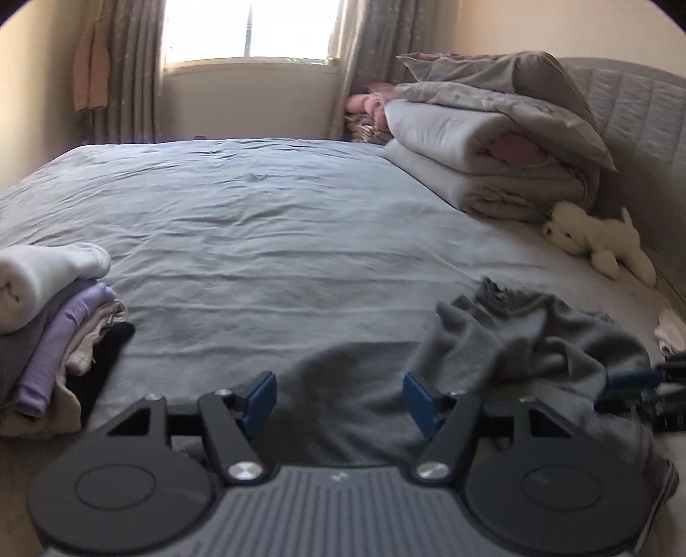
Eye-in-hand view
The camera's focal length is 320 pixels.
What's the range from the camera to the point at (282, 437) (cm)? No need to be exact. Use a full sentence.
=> The point at (282, 437) appears at a camera distance of 19 cm.
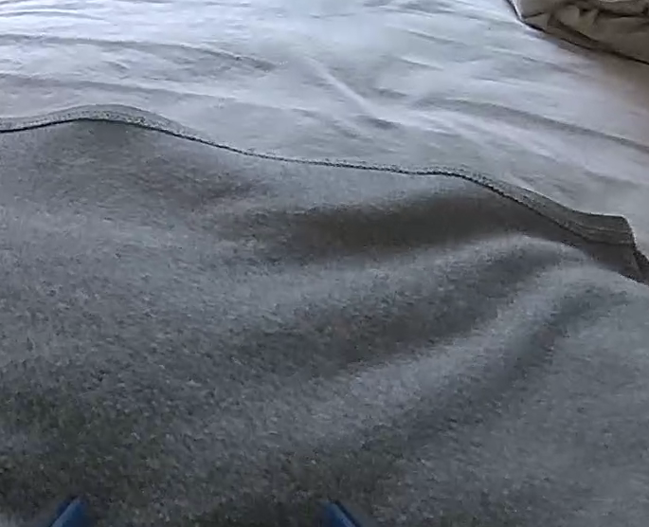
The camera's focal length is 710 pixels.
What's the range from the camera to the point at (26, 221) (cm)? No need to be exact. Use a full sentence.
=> The point at (26, 221) appears at a camera distance of 23 cm.
